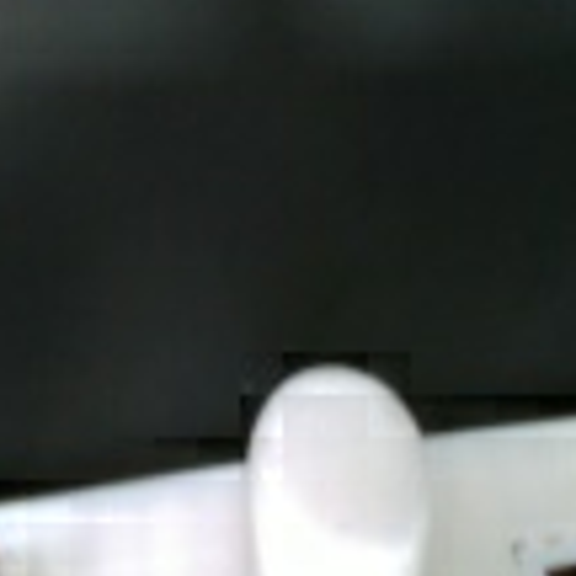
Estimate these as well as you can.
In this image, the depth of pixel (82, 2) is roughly 9.3 centimetres.
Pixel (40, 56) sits 9.4 centimetres from the camera.
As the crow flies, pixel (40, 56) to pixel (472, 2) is 5.1 centimetres.
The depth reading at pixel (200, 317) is 10.7 centimetres.
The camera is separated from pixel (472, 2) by 10.0 centimetres.
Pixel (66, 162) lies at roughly 9.8 centimetres from the camera.
